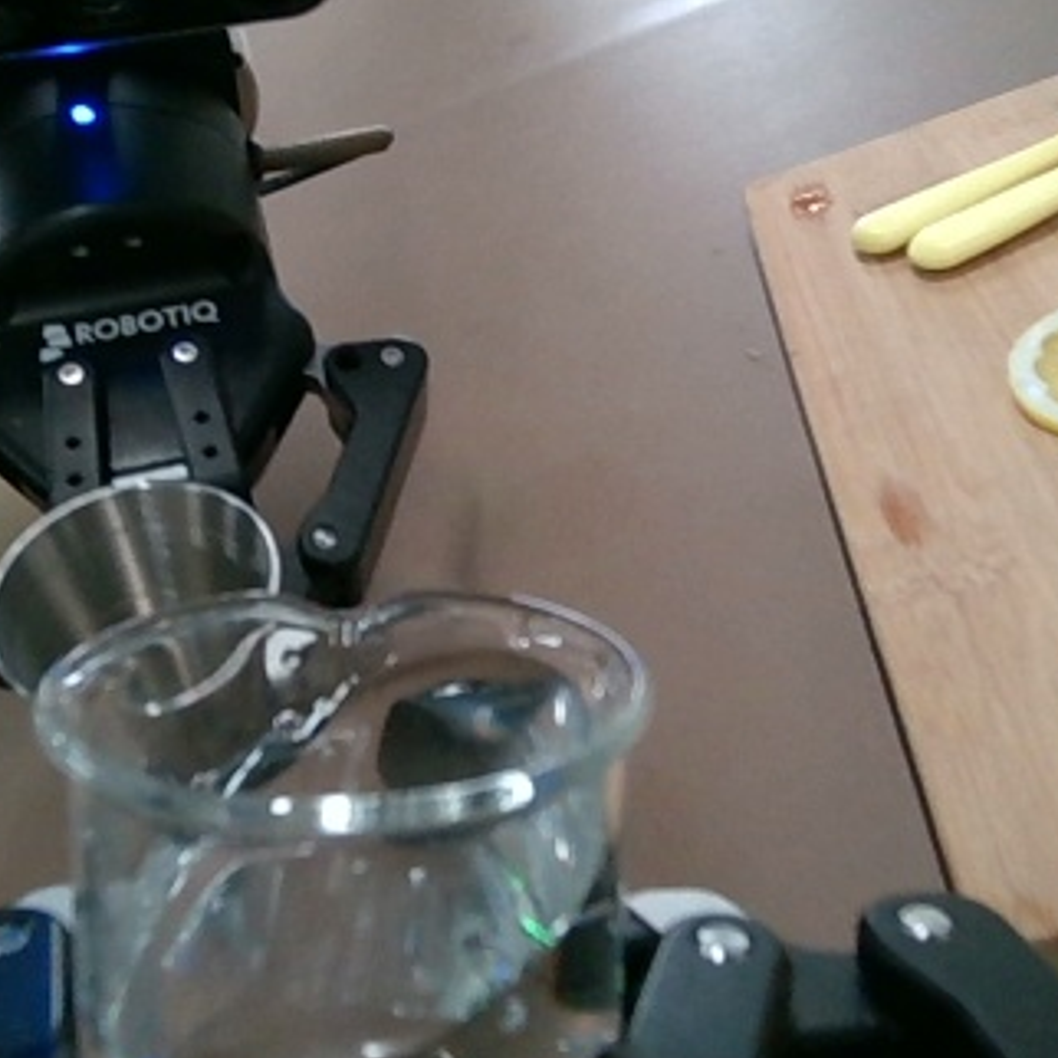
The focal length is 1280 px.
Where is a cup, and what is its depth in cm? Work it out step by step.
Location: (349, 905)
Edges: (77, 872), (612, 872)
Size in pixels = 612 − 77 = 535 px
Actual size ≈ 5.1 cm
Distance from the camera = focal length × actual size / size in pixels = 1280 × 5.1 / 535 = 12.2 cm
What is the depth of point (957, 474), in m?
0.319
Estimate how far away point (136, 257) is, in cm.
28.7
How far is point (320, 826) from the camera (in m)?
0.116
